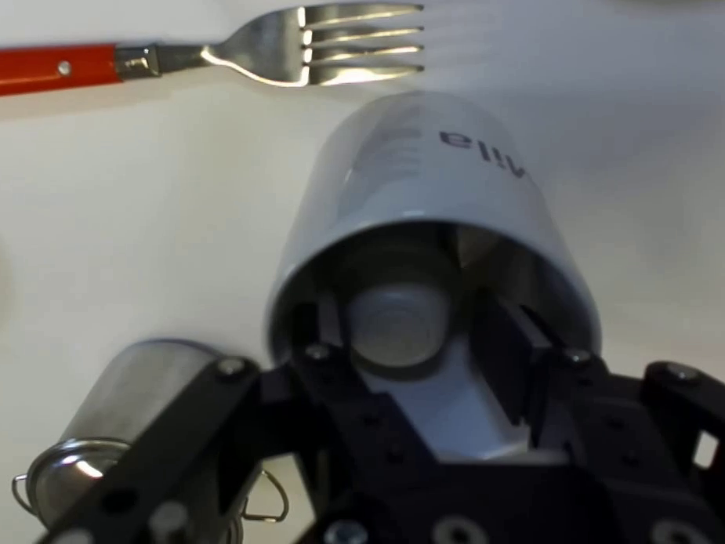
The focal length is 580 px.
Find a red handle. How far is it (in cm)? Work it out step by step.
Location: (13, 70)
Endpoints: (14, 49), (18, 93)
Size in the image = sqrt((18 - 14)^2 + (93 - 49)^2) = 44 px
Real size: about 1.6 cm
Depth = focal length * real size / size in the image = 580 * 1.6 / 44 = 21.1 cm
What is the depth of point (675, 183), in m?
0.210
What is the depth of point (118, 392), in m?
0.255
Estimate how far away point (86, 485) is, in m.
0.236
